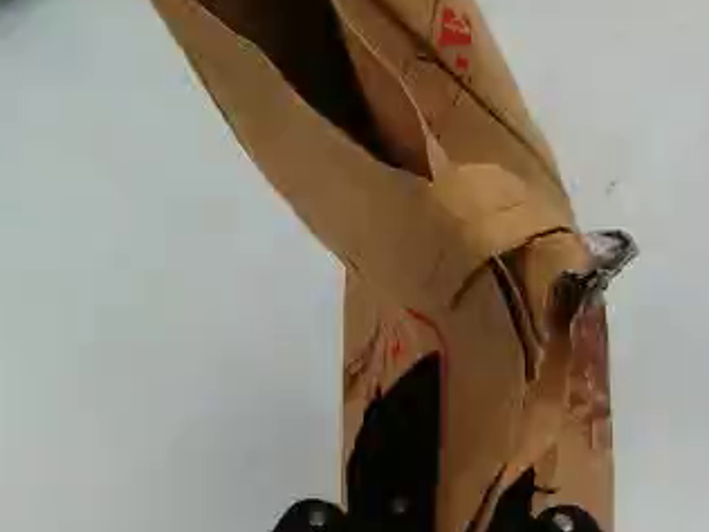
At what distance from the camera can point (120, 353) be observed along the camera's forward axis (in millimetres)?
1023

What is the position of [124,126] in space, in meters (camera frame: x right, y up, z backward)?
(-0.518, 0.320, -1.342)

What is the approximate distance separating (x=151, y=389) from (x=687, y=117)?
1.203 metres

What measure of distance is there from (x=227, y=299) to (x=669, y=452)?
2.646ft

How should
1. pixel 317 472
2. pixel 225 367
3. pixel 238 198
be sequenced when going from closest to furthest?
pixel 317 472, pixel 225 367, pixel 238 198

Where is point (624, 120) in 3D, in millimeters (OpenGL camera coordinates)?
(591, 323, -1107)

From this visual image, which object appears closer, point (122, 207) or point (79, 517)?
point (79, 517)

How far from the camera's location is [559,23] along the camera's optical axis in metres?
1.305

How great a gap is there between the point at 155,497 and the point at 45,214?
0.676 metres

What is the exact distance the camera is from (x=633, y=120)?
1103 millimetres

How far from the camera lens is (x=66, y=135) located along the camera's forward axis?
1356 mm

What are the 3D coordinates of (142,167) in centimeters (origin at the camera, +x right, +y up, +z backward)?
(-45.2, 21.5, -126.3)

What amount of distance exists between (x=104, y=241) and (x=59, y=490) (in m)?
0.482

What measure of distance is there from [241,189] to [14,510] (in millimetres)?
681

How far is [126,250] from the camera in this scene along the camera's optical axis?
1.146 metres

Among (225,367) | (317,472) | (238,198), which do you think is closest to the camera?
(317,472)

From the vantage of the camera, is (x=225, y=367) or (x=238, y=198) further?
(x=238, y=198)

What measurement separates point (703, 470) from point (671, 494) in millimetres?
66

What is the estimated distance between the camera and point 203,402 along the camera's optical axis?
94.4 cm

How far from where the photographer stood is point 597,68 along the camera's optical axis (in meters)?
1.201

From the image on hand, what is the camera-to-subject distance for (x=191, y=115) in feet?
4.342

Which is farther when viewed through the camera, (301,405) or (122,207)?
(122,207)

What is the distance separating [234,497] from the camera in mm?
851
